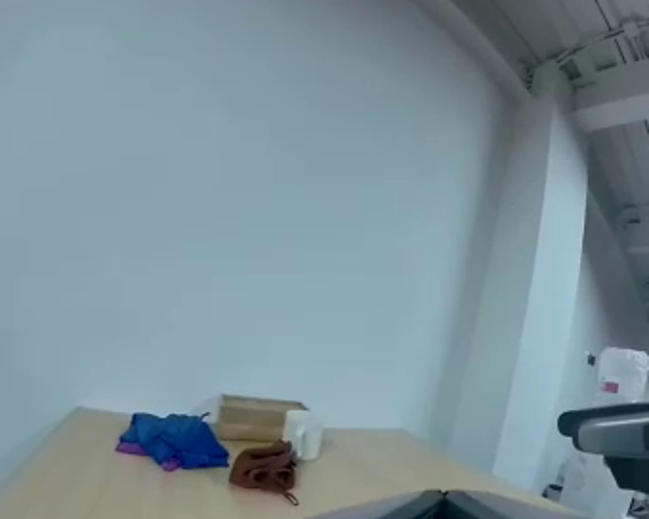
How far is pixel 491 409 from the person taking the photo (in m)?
0.908

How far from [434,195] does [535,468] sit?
1.383 m

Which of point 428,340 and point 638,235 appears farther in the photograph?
point 638,235

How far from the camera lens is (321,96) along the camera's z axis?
0.969 m

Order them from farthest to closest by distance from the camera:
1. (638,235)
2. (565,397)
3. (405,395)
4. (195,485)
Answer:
(638,235)
(565,397)
(405,395)
(195,485)

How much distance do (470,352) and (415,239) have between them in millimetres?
561

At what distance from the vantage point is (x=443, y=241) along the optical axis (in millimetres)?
1096

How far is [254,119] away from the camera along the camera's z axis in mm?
887

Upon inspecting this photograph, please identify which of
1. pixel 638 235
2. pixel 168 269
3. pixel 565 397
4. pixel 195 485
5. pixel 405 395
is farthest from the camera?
pixel 638 235

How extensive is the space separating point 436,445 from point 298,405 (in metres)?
0.656

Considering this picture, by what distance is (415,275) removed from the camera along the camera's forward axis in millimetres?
1025

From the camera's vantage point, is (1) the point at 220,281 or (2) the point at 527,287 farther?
(2) the point at 527,287

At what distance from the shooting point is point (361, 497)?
0.419 meters

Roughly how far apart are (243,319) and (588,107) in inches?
77.16

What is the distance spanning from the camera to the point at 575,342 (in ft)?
5.090

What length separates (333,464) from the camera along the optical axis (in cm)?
55.6

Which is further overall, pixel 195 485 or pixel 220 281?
pixel 220 281

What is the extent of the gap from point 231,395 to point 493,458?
3.252 ft

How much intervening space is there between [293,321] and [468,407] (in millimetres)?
822

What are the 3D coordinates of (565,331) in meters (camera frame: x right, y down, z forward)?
(1.161, 0.297, 1.048)

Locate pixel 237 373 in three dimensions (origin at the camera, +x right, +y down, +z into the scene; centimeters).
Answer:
(-25.0, 29.4, 77.6)

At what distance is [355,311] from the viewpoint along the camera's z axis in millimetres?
924

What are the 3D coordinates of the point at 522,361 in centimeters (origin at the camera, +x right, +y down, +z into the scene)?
(77.0, 38.3, 90.6)
